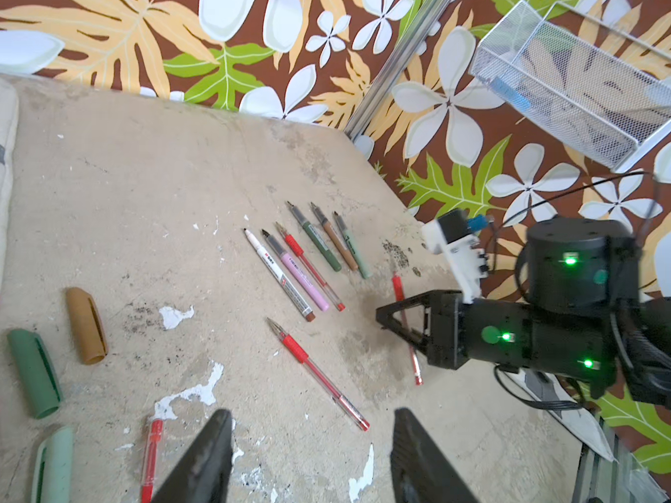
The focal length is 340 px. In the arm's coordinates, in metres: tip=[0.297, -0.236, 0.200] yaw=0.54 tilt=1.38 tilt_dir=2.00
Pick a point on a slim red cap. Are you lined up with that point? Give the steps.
Slim red cap: at (153, 461)
Spot straight below the gripper: below the image
Gap right in the image ≈ -0.019 m
Gap up in the image ≈ 0.043 m
Image right, in the arm's axes = (cos(yaw), sin(yaw)) = (cos(0.54), sin(0.54)) = (0.858, 0.514)
Image up, in the arm's axes = (-sin(yaw), cos(yaw)) = (-0.514, 0.858)
Move = gap right * image right + gap up * image up = -0.019 * (0.858, 0.514) + 0.043 * (-0.514, 0.858) = (-0.038, 0.027) m
Target = tip + move = (0.297, -0.236) + (-0.038, 0.027) = (0.259, -0.209) m
Length of the move = sqrt((-0.038)^2 + 0.027^2) = 0.047 m
Lined up (within 0.02 m)? 0.047 >= 0.02, so no
